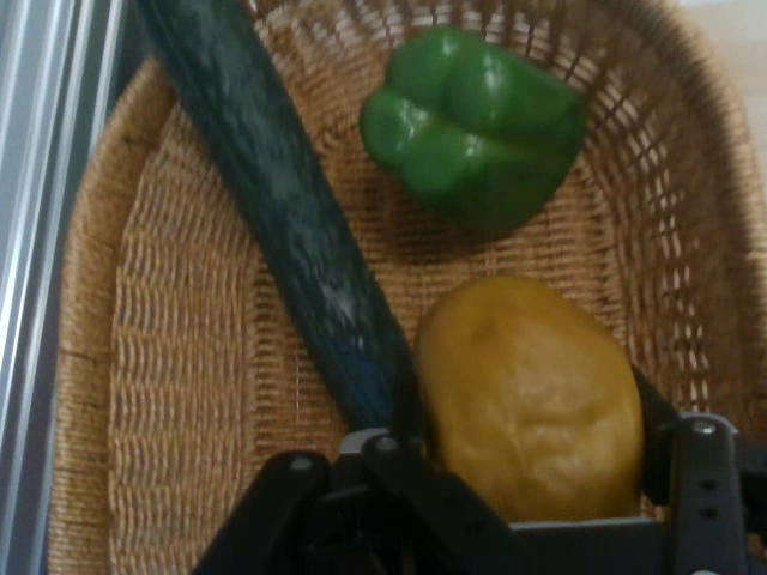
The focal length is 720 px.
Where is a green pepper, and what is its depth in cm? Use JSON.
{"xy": [475, 126], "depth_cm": 24.9}
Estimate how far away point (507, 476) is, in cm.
14.5
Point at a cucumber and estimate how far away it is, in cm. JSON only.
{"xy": [288, 228], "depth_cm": 26.3}
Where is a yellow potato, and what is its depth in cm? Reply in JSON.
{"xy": [529, 395], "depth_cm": 15.1}
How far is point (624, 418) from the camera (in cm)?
15.1
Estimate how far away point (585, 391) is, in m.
0.153
